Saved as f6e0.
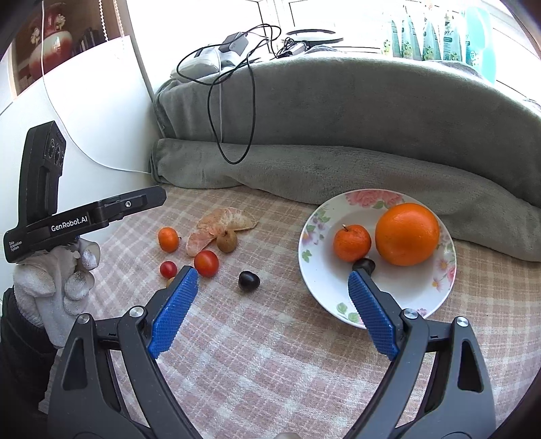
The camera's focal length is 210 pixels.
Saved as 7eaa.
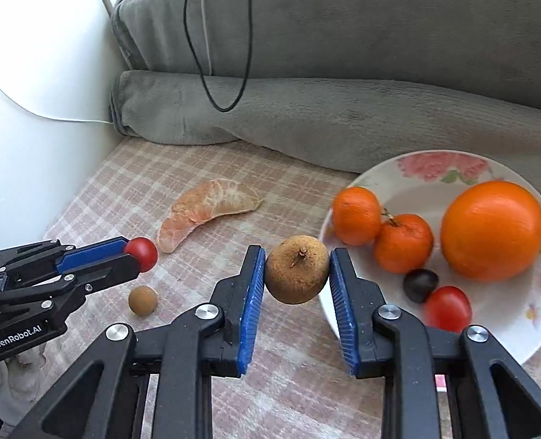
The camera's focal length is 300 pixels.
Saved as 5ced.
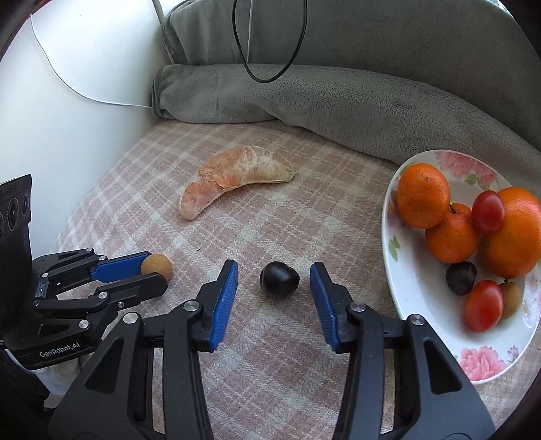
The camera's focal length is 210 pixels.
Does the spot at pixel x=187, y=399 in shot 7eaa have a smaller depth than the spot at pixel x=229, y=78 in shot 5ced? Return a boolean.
true
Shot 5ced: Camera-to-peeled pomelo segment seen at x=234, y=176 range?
17.2 cm
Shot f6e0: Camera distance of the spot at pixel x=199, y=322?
20.1 cm
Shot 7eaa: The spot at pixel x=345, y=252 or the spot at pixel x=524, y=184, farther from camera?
the spot at pixel x=524, y=184
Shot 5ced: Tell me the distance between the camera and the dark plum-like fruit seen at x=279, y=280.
11.2 cm
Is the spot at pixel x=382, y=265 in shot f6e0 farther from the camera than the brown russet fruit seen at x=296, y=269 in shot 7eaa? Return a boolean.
true
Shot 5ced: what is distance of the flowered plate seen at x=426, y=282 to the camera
9.8 cm
